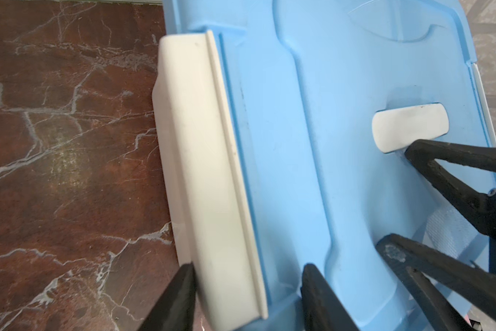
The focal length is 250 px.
gripper tip distance to the blue lid at 345,38: 12.6 centimetres
